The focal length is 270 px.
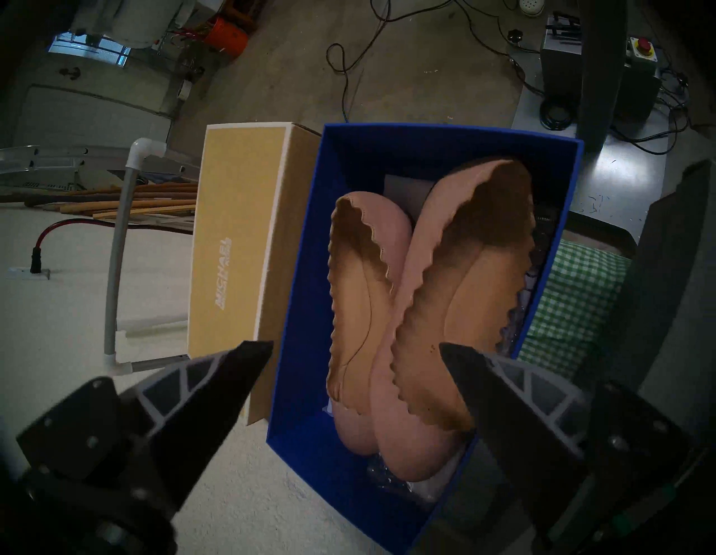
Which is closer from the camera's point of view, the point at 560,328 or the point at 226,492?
the point at 560,328

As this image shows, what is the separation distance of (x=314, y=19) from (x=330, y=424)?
7.928 ft

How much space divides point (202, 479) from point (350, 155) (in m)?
0.341

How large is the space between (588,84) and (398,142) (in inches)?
28.05

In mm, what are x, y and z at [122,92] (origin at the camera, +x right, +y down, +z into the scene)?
(-2695, -2111, 2436)

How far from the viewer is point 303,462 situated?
0.807ft

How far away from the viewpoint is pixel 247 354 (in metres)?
0.094

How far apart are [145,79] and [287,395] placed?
410.4 cm

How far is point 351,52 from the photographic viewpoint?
1437 millimetres

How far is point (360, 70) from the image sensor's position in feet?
4.586

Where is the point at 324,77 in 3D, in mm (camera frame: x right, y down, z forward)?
(-193, -1217, 1549)

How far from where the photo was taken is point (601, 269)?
16.7 cm

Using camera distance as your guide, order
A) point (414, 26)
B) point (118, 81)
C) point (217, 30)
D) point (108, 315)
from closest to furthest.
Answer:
point (108, 315) → point (414, 26) → point (217, 30) → point (118, 81)

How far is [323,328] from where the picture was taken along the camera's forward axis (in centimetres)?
25.1

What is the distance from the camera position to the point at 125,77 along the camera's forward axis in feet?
7.734

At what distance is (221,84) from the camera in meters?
2.334

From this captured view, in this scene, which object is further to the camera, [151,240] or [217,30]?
[217,30]

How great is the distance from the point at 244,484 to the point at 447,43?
1.667m

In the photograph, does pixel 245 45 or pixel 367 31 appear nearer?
pixel 367 31

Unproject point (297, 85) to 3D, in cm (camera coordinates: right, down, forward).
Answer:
(-39.3, -127.4, 168.8)

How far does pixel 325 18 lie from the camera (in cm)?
158.1

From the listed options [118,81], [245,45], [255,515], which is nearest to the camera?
[255,515]

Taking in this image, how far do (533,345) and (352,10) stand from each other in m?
2.153
